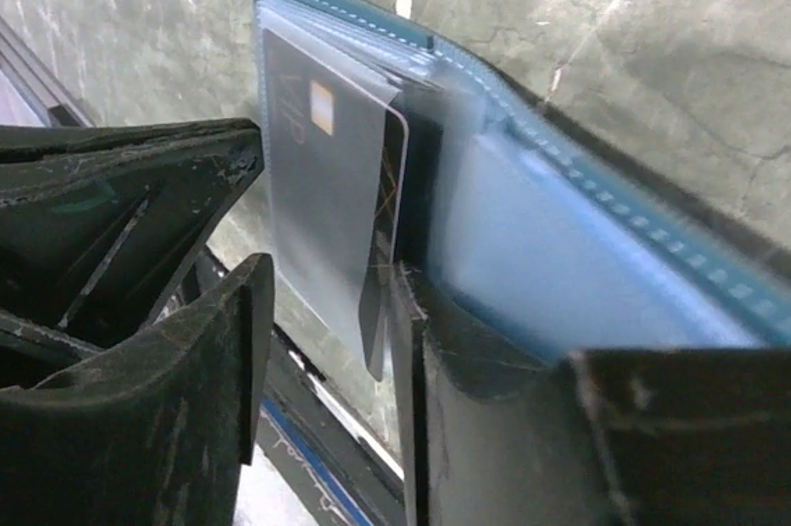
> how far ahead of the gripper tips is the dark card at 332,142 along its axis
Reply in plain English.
Along the gripper's pointing direction, the dark card at 332,142 lies ahead of the fingertips by 1.9 centimetres.
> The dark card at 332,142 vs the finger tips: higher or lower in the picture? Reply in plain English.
The dark card at 332,142 is higher in the picture.
